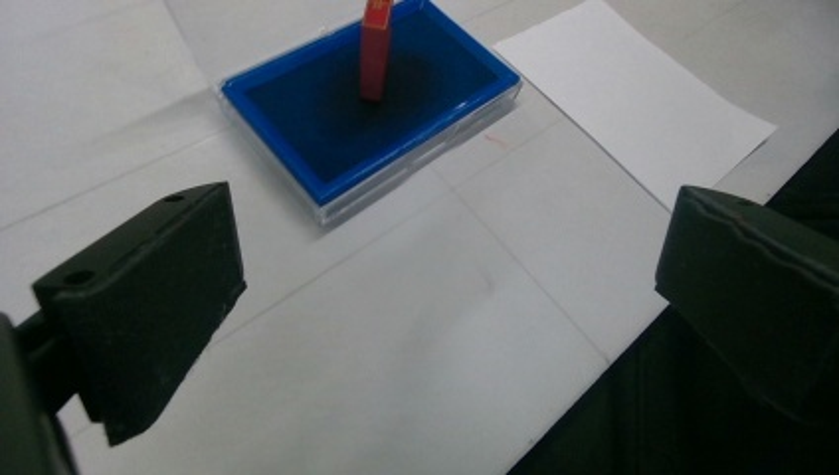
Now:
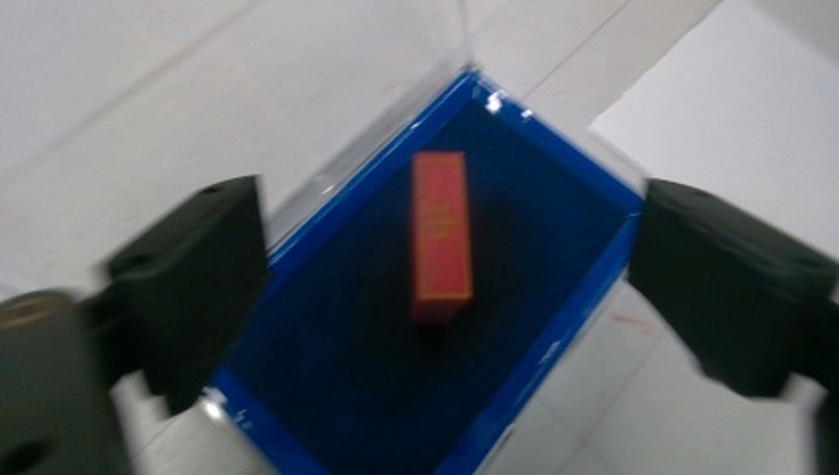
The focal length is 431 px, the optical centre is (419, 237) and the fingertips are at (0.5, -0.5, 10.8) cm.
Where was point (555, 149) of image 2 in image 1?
[462, 39]
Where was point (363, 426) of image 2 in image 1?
[322, 138]
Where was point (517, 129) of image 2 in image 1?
[442, 26]
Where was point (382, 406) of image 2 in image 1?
[335, 132]
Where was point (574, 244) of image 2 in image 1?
[464, 83]
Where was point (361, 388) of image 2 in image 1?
[324, 122]
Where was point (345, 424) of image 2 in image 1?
[312, 135]
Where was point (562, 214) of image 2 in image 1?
[460, 69]
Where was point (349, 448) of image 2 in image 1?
[312, 146]
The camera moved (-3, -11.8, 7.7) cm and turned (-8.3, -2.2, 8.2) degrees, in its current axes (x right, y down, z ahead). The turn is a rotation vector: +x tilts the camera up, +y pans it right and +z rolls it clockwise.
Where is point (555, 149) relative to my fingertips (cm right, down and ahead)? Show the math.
Match in image 1: (462, 39)
Lens distortion: small
With the camera's turn undone = (462, 39) rotated by (8.3, 2.2, -8.2) degrees = (447, -49)
Shift in y = -49 − 149 = -198 px
Pixels from centre = -49 − 237 = -286 px
Depth = (focal length × move down − pixels from centre × move ahead) ÷ shift = (431 × (-11.8) − (-286) × 7.7) ÷ (-198) = (-5085.8 − (-2202.2)) ÷ (-198) = -2883.6 ÷ (-198) = 14.6 cm
Right of the camera = (x − centre x) × depth ÷ focal length = (555 − 419) × 14.6 ÷ 431 = 4.6 cm
Down from the camera = (y − centre y) × depth ÷ focal length = (149 − 237) × 14.6 ÷ 431 = -3.0 cm
Offset = (right, down, depth) − fingertips = (4.6, -3.0, 14.6) − (0.5, -0.5, 10.8) = (4.1, -2.5, 3.8) cm
If I closed now, would that point be between the fingertips? no
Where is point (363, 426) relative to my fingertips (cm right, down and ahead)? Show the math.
Match in image 1: (322, 138)
Lens distortion: small
With the camera's turn undone = (322, 138) rotated by (8.3, 2.2, -8.2) degrees = (317, 85)
Shift in y = 85 − 426 = -341 px
Pixels from centre = 85 − 237 = -152 px
Depth = (focal length × move down − pixels from centre × move ahead) ÷ shift = (431 × (-11.8) − (-152) × 7.7) ÷ (-341) = (-5085.8 − (-1170.4)) ÷ (-341) = -3915.4 ÷ (-341) = 11.5 cm
Right of the camera = (x − centre x) × depth ÷ focal length = (363 − 419) × 11.5 ÷ 431 = -1.5 cm
Down from the camera = (y − centre y) × depth ÷ focal length = (426 − 237) × 11.5 ÷ 431 = 5.0 cm
Offset = (right, down, depth) − fingertips = (-1.5, 5.0, 11.5) − (0.5, -0.5, 10.8) = (-2.0, 5.5, 0.7) cm
If I closed now, would that point be between the fingertips? no
